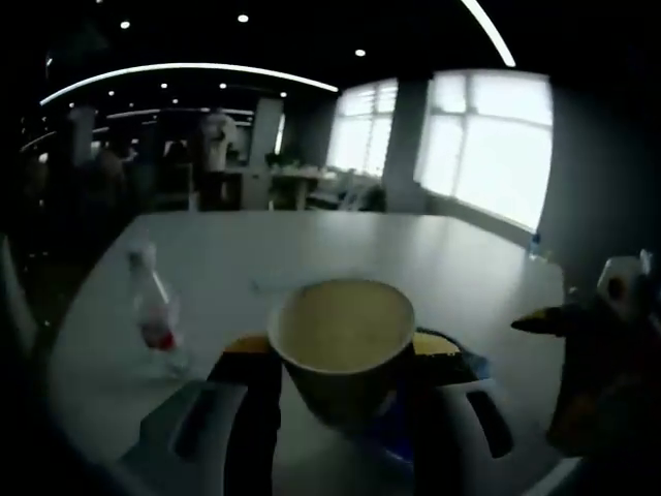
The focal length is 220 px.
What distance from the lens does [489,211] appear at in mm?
1925

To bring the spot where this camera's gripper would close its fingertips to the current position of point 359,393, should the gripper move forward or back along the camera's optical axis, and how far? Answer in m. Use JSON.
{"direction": "back", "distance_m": 0.048}

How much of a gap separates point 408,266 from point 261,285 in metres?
0.44

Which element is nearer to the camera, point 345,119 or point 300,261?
point 300,261

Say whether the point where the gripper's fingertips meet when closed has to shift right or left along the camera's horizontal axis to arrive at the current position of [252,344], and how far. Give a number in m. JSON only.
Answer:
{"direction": "left", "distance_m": 0.041}

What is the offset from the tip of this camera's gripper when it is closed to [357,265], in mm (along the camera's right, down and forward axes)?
(54, 10, 476)

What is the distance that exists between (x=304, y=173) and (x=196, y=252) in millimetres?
2942

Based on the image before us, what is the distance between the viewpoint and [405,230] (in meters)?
1.06

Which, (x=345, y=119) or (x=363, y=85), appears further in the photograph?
(x=345, y=119)

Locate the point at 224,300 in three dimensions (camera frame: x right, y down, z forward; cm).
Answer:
(-21.0, 10.5, 35.3)

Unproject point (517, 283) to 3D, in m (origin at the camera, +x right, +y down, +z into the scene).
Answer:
(0.716, 0.163, 0.652)

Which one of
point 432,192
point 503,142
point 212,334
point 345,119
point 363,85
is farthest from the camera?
point 345,119

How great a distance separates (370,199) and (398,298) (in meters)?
2.48

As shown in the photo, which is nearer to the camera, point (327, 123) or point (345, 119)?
point (345, 119)

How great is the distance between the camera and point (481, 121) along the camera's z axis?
1829 millimetres

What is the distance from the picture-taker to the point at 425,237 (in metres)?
1.02

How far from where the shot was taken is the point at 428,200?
2.53 m

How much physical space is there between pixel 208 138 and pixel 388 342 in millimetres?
2498

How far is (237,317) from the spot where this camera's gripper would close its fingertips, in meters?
0.27

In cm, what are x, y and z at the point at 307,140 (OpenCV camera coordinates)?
(-80.1, -257.0, 502.9)

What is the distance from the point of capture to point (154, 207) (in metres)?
1.56

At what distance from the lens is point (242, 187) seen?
8.910ft

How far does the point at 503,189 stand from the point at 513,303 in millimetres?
1879

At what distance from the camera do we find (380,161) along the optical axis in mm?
3297

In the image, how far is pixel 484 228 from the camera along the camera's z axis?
1950 mm

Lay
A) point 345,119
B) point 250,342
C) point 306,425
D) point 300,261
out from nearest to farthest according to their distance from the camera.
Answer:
point 250,342 → point 306,425 → point 300,261 → point 345,119

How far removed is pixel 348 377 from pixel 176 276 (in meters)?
0.47
